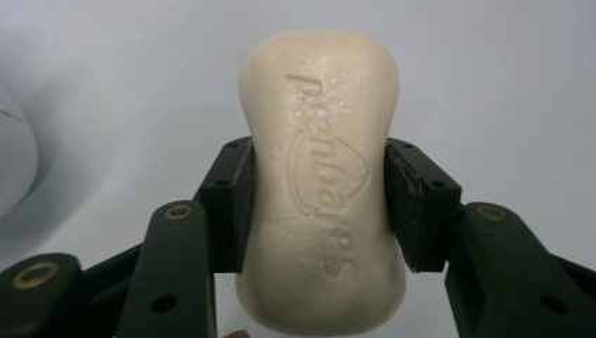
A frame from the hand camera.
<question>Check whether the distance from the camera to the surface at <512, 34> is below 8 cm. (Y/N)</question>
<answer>N</answer>
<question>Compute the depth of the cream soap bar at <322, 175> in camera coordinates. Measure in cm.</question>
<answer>9 cm or so.</answer>
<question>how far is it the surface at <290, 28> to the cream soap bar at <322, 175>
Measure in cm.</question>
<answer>About 13 cm, straight-line.</answer>
